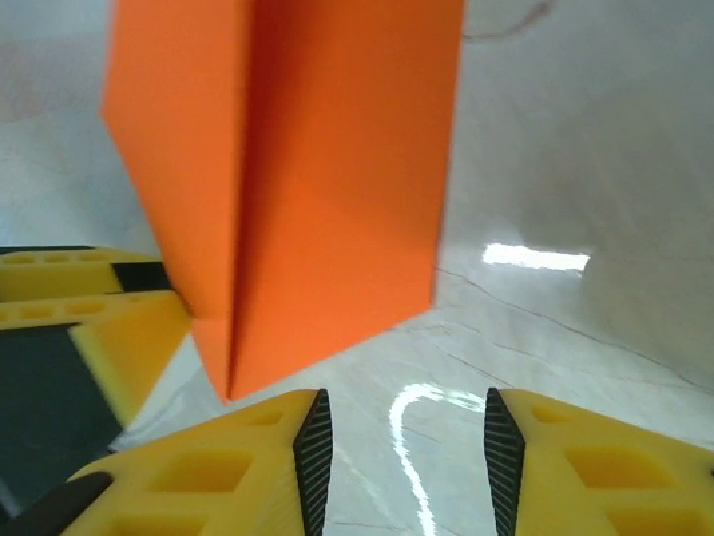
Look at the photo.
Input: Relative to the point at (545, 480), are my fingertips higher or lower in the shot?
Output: The fingertips are higher in the shot.
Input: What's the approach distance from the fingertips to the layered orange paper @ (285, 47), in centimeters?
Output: Estimated 5.3 cm.
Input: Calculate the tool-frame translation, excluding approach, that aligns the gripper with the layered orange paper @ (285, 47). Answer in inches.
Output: You'd move 1.1 in to the left and 2.2 in up.
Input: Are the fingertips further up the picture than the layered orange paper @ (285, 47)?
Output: No.
